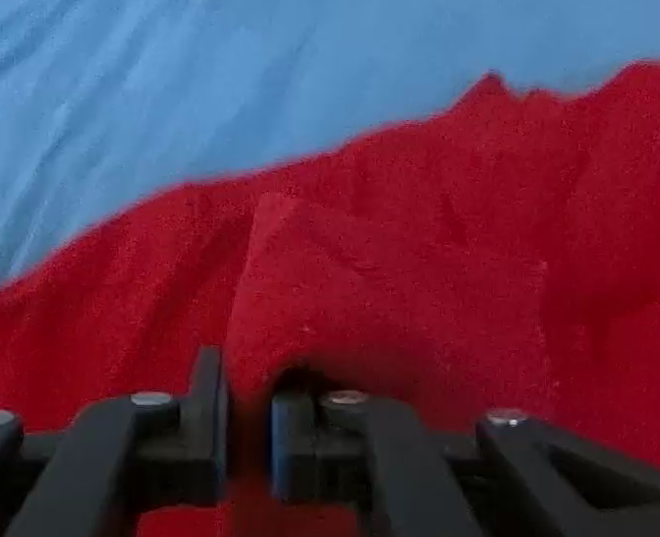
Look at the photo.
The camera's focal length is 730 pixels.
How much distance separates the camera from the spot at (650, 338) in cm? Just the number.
19.4
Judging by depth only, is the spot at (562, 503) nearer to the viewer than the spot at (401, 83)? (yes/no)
yes
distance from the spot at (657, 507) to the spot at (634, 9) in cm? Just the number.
29.6
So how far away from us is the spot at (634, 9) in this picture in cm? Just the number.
30.7
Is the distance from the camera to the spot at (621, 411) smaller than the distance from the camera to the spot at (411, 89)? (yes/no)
yes
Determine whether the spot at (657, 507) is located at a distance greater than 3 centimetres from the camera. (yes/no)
yes
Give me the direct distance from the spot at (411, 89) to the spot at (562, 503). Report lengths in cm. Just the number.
26.8
